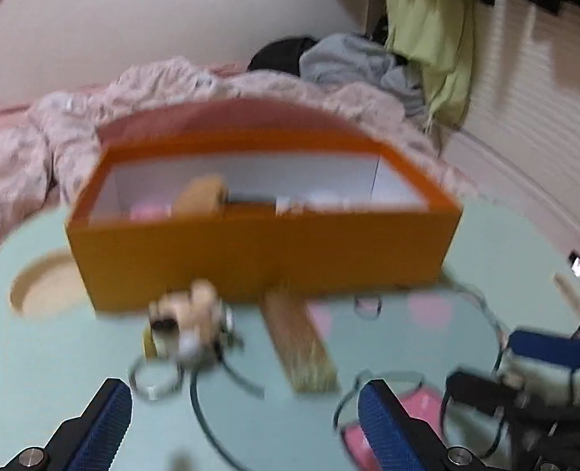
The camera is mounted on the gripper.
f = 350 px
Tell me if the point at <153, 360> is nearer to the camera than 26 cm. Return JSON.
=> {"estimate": true}
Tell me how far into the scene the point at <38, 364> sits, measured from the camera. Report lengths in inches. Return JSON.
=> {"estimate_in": 5.9}
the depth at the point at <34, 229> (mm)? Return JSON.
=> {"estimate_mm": 260}
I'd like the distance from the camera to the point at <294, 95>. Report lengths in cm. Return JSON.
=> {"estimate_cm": 101.8}
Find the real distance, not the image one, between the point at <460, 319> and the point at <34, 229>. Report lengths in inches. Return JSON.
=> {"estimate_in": 14.1}
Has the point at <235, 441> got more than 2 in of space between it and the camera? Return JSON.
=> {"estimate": true}
